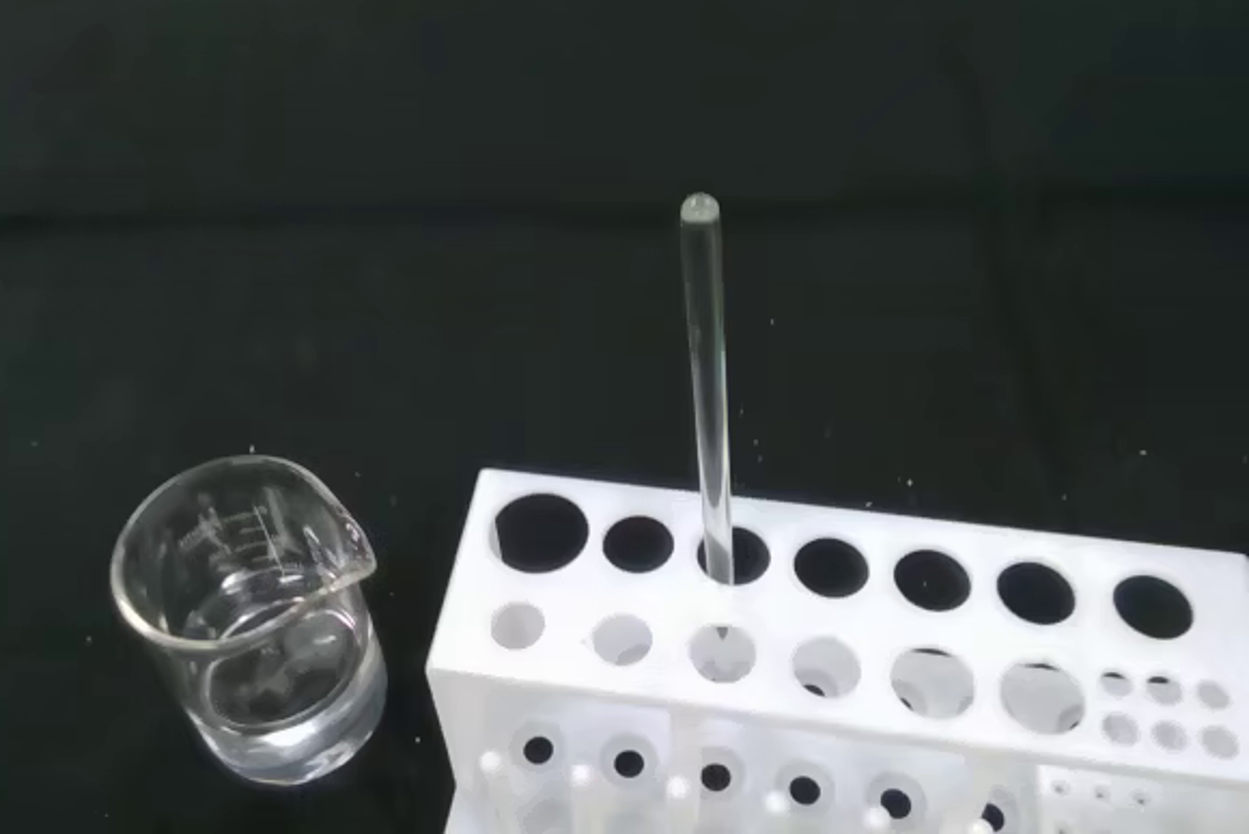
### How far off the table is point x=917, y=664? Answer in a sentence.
Its height is 8.2 cm.

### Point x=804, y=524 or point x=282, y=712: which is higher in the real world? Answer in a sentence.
Point x=804, y=524 is higher.

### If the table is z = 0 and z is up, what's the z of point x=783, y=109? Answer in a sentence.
It's 0.0 cm up.

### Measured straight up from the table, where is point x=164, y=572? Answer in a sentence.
It's 7.3 cm up.

